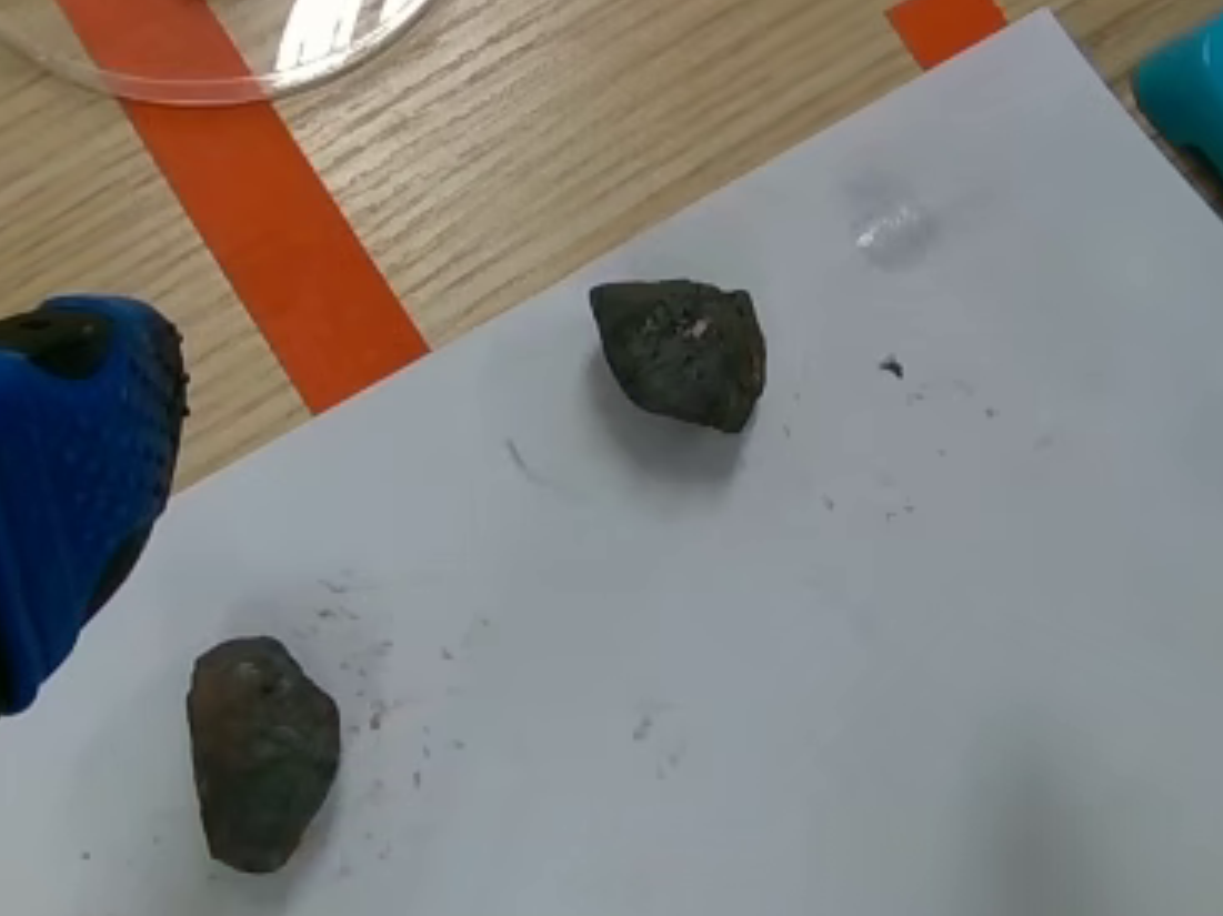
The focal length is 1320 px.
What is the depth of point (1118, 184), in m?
0.218
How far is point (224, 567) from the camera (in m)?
0.185
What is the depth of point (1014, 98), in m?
0.220
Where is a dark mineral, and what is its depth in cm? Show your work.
Position in the image: (261, 717)
Edges: (263, 637), (263, 871)
Span in the image = 871 - 637 = 234 px
Physical span: about 2.8 cm
Depth = focal length * physical span / span in the image = 1320 * 2.8 / 234 = 15.8 cm
